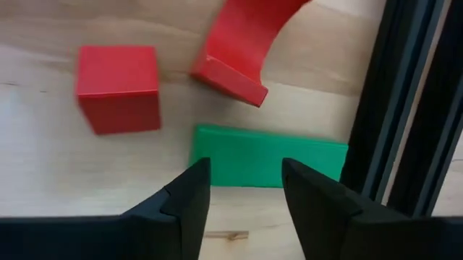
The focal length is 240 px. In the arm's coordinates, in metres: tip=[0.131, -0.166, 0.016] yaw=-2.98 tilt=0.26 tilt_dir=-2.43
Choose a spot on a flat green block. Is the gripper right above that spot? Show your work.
Flat green block: at (268, 154)
Spot straight below the gripper: (240, 154)
Offset right in the image ≈ 0.016 m
Offset up in the image ≈ -0.002 m
Image right, in the arm's axes = (cos(yaw), sin(yaw)) = (cos(-2.98), sin(-2.98)) = (-0.987, -0.161)
Image up, in the arm's axes = (-sin(yaw), cos(yaw)) = (0.161, -0.987)
Move = offset right * image right + offset up * image up = 0.016 * (-0.987, -0.161) + (-0.002) * (0.161, -0.987) = (-0.016, -0.001) m
New position = tip + move = (0.131, -0.166) + (-0.016, -0.001) = (0.115, -0.167) m
Length of the move = sqrt((-0.016)^2 + (-0.001)^2) = 0.016 m
Lined up (within 0.02 m)? 0.016 < 0.02, so yes
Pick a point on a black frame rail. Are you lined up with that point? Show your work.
Black frame rail: at (405, 108)
Spot straight below the gripper: (240, 154)
Offset right in the image ≈ 0.117 m
Offset up in the image ≈ 0.022 m
Image right, in the arm's axes = (cos(yaw), sin(yaw)) = (cos(-2.98), sin(-2.98)) = (-0.987, -0.161)
Image up, in the arm's axes = (-sin(yaw), cos(yaw)) = (0.161, -0.987)
Move = offset right * image right + offset up * image up = 0.117 * (-0.987, -0.161) + 0.022 * (0.161, -0.987) = (-0.112, -0.041) m
New position = tip + move = (0.131, -0.166) + (-0.112, -0.041) = (0.019, -0.207) m
Length of the move = sqrt((-0.112)^2 + (-0.041)^2) = 0.119 m
Lined up (within 0.02 m)? 0.119 >= 0.02, so no
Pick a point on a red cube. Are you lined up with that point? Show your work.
Red cube: at (117, 89)
Spot straight below the gripper: (240, 154)
Offset right in the image ≈ -0.057 m
Offset up in the image ≈ 0.038 m
Image right, in the arm's axes = (cos(yaw), sin(yaw)) = (cos(-2.98), sin(-2.98)) = (-0.987, -0.161)
Image up, in the arm's axes = (-sin(yaw), cos(yaw)) = (0.161, -0.987)
Move = offset right * image right + offset up * image up = -0.057 * (-0.987, -0.161) + 0.038 * (0.161, -0.987) = (0.062, -0.028) m
New position = tip + move = (0.131, -0.166) + (0.062, -0.028) = (0.193, -0.194) m
Length of the move = sqrt(0.062^2 + (-0.028)^2) = 0.068 m
Lined up (within 0.02 m)? 0.068 >= 0.02, so no
